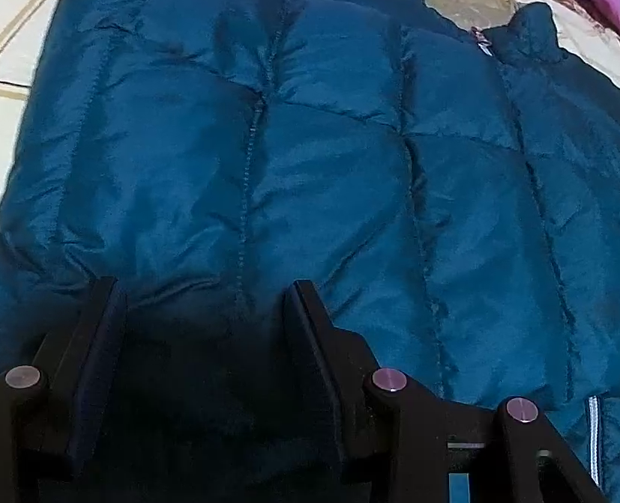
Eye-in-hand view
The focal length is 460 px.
Query: Measure how far pixel x=116, y=425 and the teal quilted puffer jacket at x=359, y=159 are from each other. Reply in plain English.
Result: It comes to 10.7 cm.
Query: Guess how far the teal quilted puffer jacket at x=359, y=159 is from the lens. Reply in plain English.
Result: Maybe 14.9 cm.
Query: What's the distance between pixel x=420, y=43 and pixel x=122, y=478? Reply in plain English.
Result: Straight line: 19.7 cm.
Query: depth of pixel x=277, y=297
Reply in plain English.
Result: 12.5 cm from the camera.
Query: Could you work out the distance between pixel x=277, y=297 and pixel x=401, y=234? Reply in plain English.
Result: Approximately 4.2 cm.
Query: What's the range from the camera to pixel x=77, y=186? Reply in plain English.
Result: I'd say 11.5 cm.
Query: Determine whether pixel x=116, y=425 is located at a distance greater than 8 cm from the camera.
Result: Yes.
Query: the depth at pixel x=420, y=43? Reply in plain English.
Result: Somewhere near 18.8 cm.
